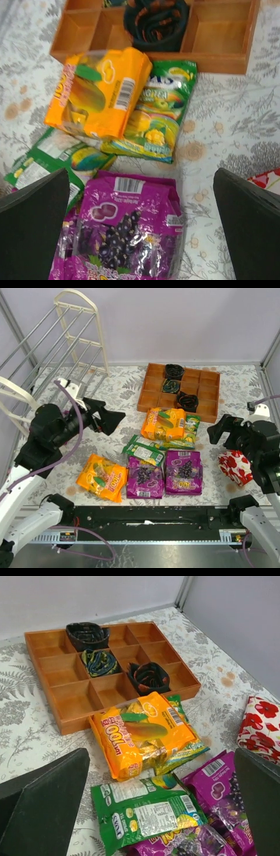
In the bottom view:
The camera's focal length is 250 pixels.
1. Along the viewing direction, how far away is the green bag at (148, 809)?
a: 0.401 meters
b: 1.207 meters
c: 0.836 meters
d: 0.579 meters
a
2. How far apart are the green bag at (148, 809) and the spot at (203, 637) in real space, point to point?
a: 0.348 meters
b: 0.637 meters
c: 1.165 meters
b
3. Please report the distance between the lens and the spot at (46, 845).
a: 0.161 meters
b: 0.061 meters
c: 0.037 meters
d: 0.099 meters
d
